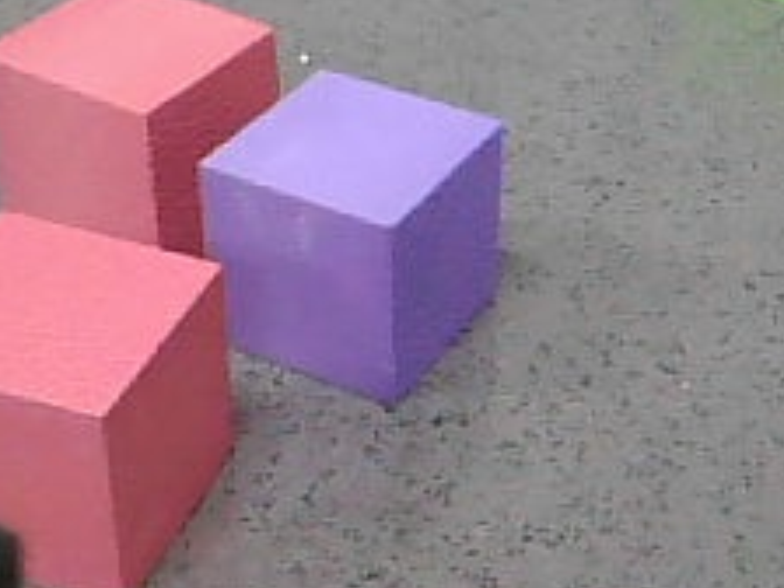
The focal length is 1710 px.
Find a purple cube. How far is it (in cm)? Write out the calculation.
Location: (355, 197)
Edges: (304, 374), (391, 89)
Apparent span = √((391 − 304)² + (374 − 89)²) = 298 px
True span ≈ 8.2 cm
Distance = focal length × true span ÷ apparent span = 1710 × 8.2 ÷ 298 = 47.1 cm
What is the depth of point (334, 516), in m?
0.429
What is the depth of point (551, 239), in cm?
53.0
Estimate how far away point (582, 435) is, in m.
0.456
